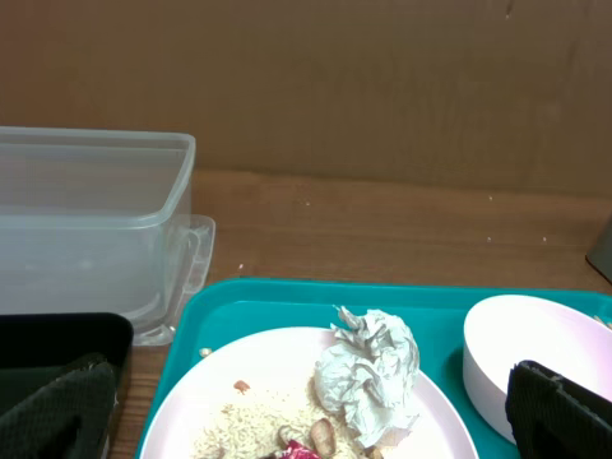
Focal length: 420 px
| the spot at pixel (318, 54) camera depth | 53.5cm |
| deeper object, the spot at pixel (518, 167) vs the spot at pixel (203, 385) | the spot at pixel (518, 167) |
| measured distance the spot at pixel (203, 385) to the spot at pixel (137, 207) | 25.1cm |
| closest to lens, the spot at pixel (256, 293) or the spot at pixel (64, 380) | the spot at pixel (64, 380) |
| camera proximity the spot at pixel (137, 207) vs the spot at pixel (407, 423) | the spot at pixel (407, 423) |
